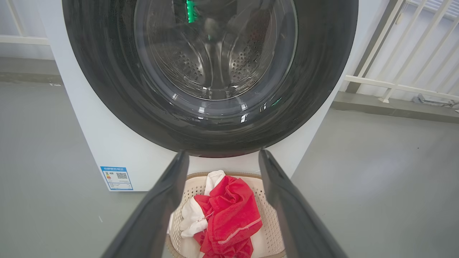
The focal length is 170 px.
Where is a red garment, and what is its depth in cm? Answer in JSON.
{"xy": [230, 209], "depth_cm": 42.6}
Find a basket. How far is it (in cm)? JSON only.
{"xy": [184, 247], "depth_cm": 45.3}
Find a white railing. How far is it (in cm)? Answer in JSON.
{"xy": [394, 83], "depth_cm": 148.9}
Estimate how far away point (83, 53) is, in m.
0.293
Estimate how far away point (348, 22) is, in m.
0.289
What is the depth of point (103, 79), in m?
0.321
